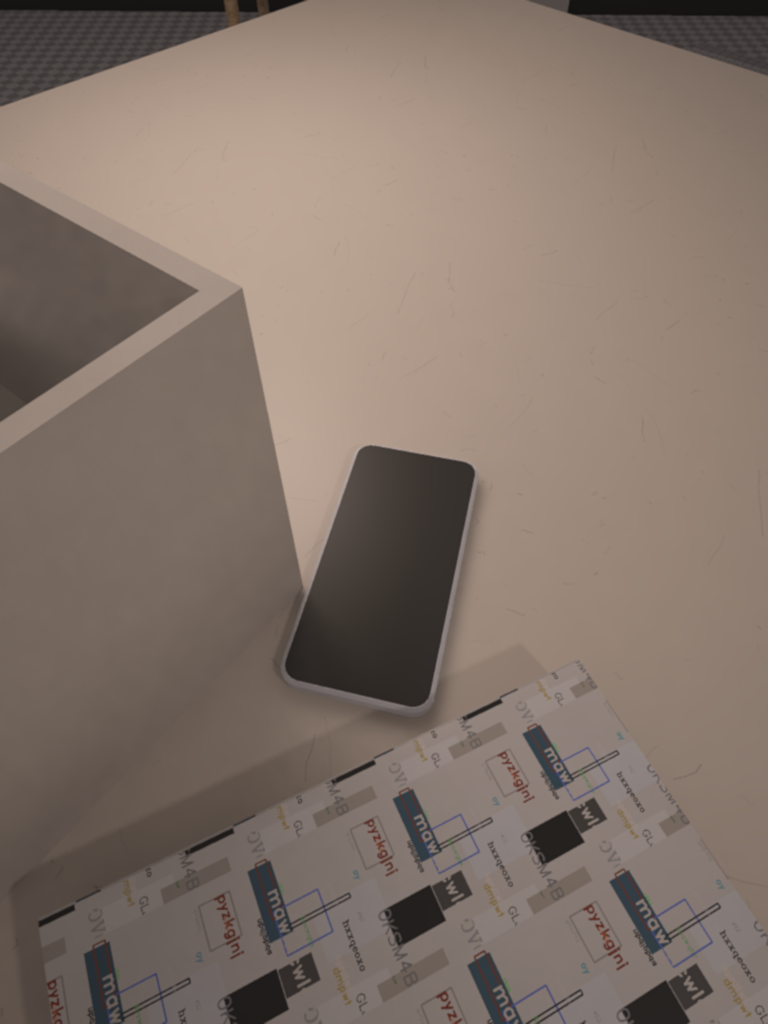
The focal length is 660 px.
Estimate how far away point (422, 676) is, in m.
0.287
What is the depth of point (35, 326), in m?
0.290
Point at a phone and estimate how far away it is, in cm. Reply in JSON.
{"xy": [384, 582], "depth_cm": 31.5}
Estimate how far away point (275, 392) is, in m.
0.401
